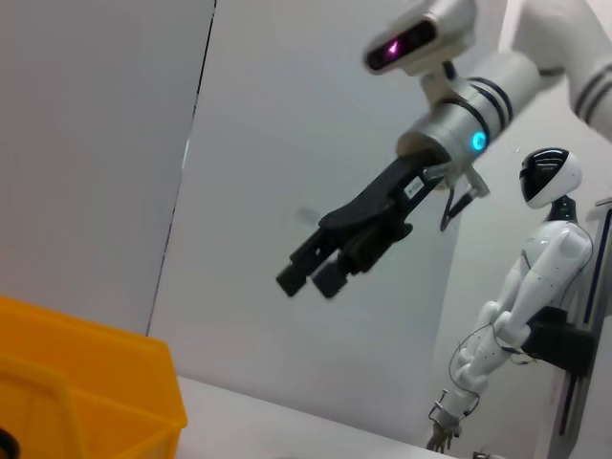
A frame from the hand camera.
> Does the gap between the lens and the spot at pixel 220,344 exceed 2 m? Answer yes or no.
no
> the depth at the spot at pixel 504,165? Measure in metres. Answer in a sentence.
It's roughly 2.271 m from the lens.
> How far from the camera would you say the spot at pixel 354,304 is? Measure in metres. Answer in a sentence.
That's 0.774 m.
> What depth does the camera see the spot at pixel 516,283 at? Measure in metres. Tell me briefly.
About 1.927 m.
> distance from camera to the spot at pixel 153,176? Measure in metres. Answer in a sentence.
I'd estimate 0.793 m.
